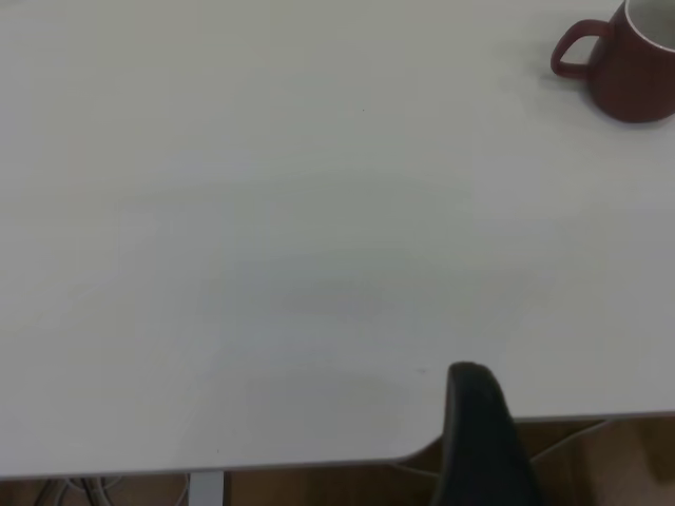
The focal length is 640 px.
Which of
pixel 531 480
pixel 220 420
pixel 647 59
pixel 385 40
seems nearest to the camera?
pixel 531 480

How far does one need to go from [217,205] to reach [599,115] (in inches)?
13.42

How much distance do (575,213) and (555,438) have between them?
858 millimetres

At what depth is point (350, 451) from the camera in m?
0.451

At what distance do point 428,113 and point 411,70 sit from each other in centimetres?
5.0

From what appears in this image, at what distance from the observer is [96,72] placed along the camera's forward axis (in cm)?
59.0

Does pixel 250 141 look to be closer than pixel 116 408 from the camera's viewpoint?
No

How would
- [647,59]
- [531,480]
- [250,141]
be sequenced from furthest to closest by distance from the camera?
[250,141] > [647,59] > [531,480]

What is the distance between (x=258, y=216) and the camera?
529 millimetres

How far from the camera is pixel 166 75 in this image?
59.0cm

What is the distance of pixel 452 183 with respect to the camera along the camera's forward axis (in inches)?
21.39

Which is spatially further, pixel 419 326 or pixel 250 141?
pixel 250 141

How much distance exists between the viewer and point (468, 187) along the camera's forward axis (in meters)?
0.542

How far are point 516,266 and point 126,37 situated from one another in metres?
0.412

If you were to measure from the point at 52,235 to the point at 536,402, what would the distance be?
0.394 meters

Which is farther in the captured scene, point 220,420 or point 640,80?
point 640,80

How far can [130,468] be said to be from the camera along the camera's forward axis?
1.466ft

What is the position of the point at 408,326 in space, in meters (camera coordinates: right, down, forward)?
(0.049, 0.050, 0.489)

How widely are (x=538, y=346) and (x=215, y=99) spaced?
1.135 ft

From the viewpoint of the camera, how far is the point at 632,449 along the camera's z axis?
125.7 centimetres

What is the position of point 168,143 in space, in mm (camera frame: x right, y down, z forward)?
(-152, -101, 558)

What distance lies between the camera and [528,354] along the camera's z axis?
48.0 centimetres

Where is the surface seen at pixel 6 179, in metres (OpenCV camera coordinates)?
(-0.281, -0.068, 0.543)
